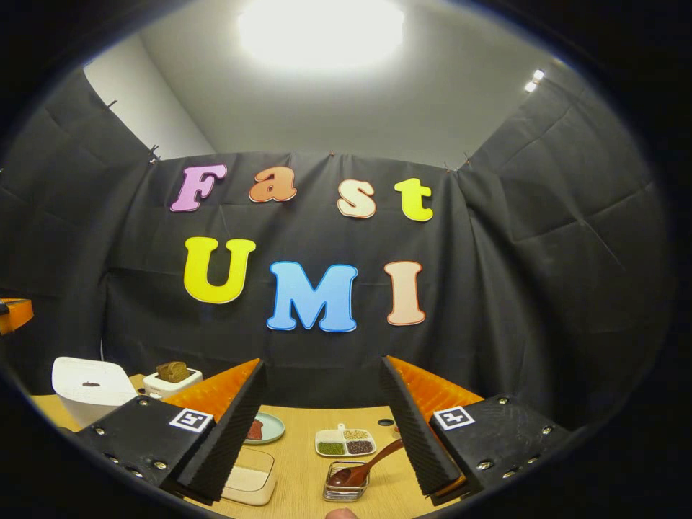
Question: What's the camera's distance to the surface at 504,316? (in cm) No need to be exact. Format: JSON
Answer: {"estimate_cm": 73}

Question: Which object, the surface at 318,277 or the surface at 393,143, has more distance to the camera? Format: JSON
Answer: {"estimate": "surface at 393,143"}

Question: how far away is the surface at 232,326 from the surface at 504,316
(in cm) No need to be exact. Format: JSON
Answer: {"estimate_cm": 111}

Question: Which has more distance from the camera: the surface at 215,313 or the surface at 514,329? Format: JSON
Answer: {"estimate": "surface at 215,313"}

